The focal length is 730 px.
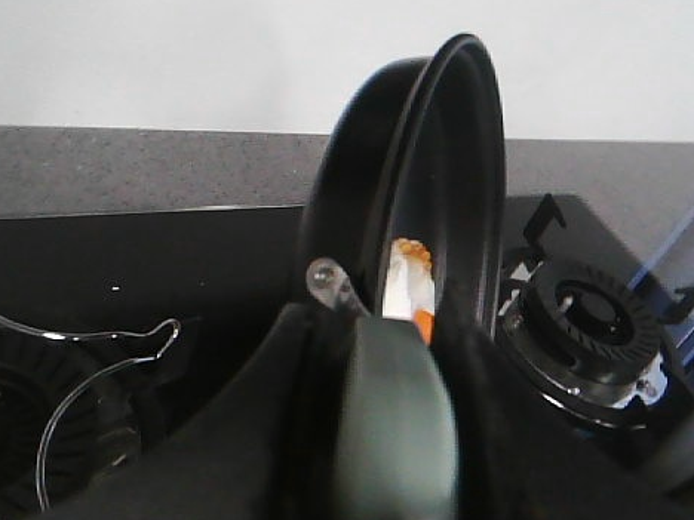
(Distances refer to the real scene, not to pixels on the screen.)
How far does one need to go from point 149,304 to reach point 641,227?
545 millimetres

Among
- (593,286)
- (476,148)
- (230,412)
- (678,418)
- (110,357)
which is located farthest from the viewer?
(593,286)

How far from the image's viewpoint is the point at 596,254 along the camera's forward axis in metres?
0.708

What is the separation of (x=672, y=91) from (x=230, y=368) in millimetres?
683

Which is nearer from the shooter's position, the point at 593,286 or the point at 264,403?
the point at 264,403

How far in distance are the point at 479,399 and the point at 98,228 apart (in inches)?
18.41

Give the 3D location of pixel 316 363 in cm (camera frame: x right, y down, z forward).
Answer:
(-0.4, 1.5, 10.8)

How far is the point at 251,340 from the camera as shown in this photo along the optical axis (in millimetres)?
490

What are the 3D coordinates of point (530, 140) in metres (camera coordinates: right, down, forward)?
(0.214, -0.140, 0.831)

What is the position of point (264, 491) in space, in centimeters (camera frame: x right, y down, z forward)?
(-0.7, 2.1, 7.0)

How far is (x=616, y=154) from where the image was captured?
2.981ft

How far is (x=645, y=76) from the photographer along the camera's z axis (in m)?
0.828

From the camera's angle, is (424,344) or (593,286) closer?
(424,344)

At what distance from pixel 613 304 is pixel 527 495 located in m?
0.569

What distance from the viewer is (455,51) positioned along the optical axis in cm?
20.0

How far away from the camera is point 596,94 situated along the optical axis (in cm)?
81.7

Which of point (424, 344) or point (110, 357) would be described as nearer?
point (424, 344)

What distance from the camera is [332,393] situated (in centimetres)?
10.2

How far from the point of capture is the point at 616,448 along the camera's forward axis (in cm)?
51.8

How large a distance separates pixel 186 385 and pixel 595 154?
2.074ft

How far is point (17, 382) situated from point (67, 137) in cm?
25.6

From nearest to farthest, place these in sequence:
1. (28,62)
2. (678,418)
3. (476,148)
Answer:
1. (476,148)
2. (28,62)
3. (678,418)

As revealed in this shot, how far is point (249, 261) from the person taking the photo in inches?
21.36
